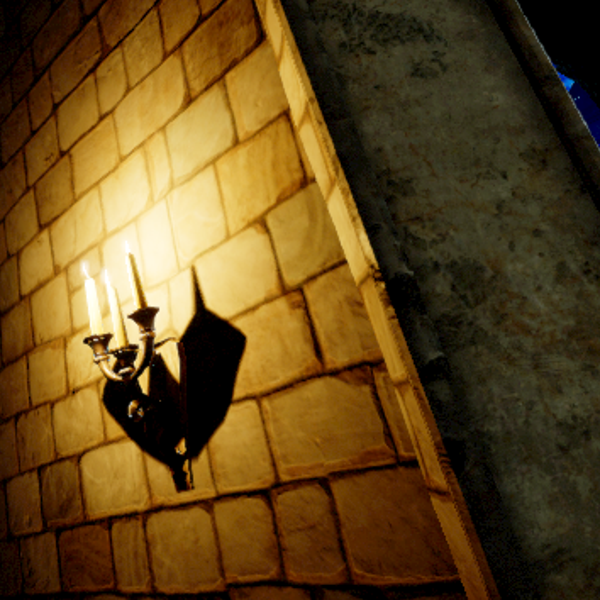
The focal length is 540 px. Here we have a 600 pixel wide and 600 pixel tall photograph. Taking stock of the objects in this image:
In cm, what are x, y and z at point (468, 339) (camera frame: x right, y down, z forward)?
(44, 10, 147)

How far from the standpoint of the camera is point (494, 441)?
139cm

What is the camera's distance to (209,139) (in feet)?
7.60

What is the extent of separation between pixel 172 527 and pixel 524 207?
1.84 m

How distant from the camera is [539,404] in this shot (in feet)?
4.71

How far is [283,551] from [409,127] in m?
1.50

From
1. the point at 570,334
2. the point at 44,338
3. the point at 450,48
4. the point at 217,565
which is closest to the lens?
the point at 570,334

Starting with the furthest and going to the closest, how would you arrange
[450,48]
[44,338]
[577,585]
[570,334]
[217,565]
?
[44,338]
[217,565]
[450,48]
[570,334]
[577,585]

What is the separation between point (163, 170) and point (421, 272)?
1.47m

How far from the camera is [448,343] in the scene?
1.46 metres

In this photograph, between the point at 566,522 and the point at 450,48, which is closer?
the point at 566,522

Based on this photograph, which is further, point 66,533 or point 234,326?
point 66,533

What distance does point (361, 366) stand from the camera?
181cm

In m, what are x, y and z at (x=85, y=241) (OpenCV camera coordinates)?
(-1.17, -0.32, 2.86)

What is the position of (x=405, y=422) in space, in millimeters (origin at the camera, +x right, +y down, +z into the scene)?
(318, 373, 1699)

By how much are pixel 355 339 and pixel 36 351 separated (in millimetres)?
2149

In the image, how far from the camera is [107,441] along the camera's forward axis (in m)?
2.61

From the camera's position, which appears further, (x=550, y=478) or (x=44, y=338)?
(x=44, y=338)

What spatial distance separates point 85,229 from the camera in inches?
113

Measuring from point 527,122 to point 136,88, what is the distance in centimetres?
189

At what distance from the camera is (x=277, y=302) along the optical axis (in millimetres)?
2025

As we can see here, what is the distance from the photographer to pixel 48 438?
294cm

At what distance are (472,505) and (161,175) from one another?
1909mm
